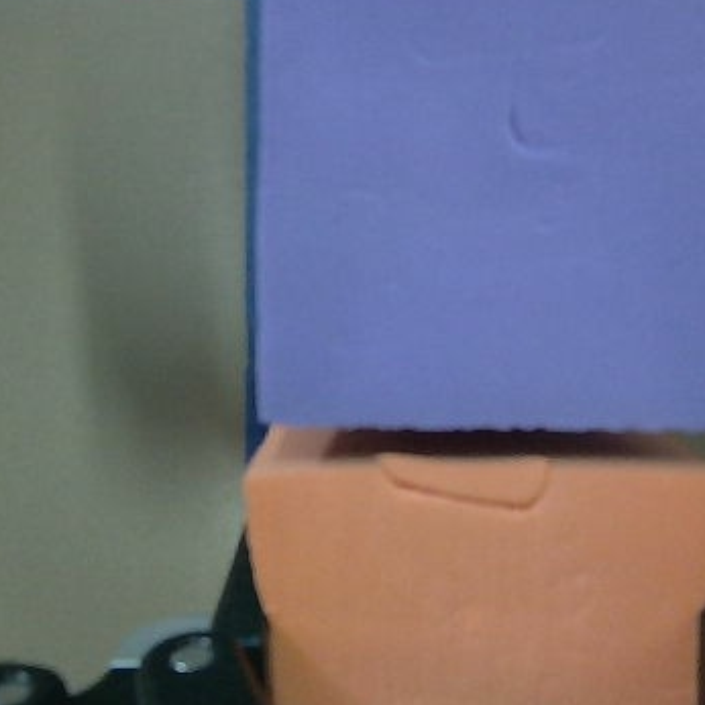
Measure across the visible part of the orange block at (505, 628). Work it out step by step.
True size ~ 5.4 cm
Edge pixels: (267, 624), (699, 633)
Apparent size = sqrt((699 - 267)**2 + (633 - 624)**2) = 432 px
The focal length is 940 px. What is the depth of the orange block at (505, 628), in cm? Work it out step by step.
Depth = focal length * true size / apparent size = 940 * 5.4 / 432 = 11.8 cm
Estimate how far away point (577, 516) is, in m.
0.117
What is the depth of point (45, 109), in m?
0.165
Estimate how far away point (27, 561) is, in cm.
17.3
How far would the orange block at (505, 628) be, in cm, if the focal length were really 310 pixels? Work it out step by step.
Depth = focal length * true size / apparent size = 310 * 5.4 / 432 = 3.9 cm
